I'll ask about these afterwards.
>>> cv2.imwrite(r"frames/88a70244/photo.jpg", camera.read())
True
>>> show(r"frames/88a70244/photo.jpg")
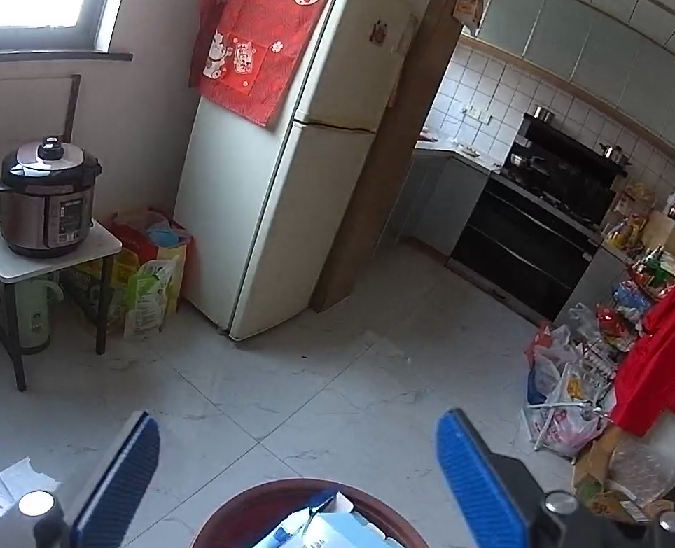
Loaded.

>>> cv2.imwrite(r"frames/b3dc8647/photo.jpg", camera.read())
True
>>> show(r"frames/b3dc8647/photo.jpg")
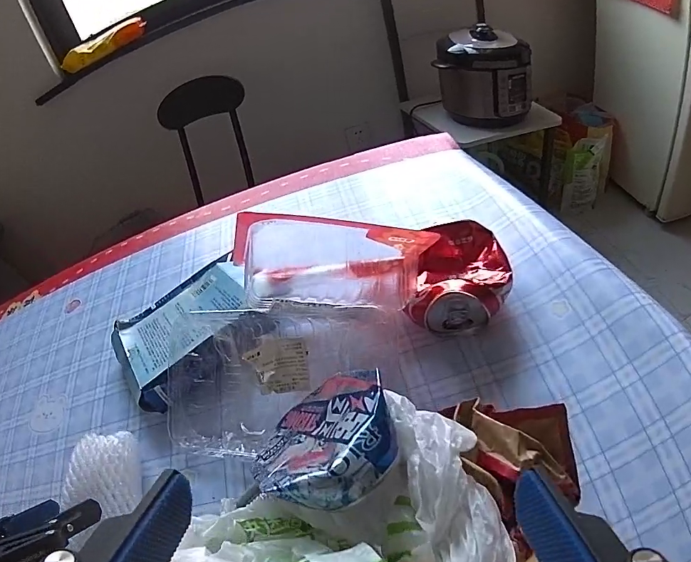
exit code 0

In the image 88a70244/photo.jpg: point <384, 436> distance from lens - 1.5 metres.
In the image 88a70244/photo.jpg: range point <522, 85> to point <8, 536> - 3.6 metres.
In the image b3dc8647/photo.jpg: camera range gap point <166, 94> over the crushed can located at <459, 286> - 0.8 metres.
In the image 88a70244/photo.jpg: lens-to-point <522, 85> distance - 3.0 metres.
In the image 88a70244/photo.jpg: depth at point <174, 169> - 1.6 metres.
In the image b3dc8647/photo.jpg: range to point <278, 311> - 0.3 metres.
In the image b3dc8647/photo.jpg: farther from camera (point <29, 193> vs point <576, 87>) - Point <576, 87>.
